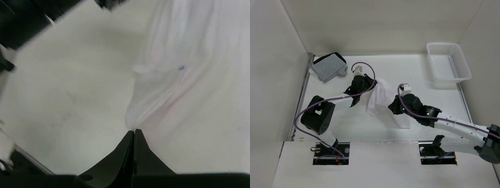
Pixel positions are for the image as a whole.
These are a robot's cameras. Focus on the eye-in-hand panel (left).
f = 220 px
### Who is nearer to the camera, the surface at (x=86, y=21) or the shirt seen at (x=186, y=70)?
shirt seen at (x=186, y=70)

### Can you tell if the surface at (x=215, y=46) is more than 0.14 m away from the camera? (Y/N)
Y

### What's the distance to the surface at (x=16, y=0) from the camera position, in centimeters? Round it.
21

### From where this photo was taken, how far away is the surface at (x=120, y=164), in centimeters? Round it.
9

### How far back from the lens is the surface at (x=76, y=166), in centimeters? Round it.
44

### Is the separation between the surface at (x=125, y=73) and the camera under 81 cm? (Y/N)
Y

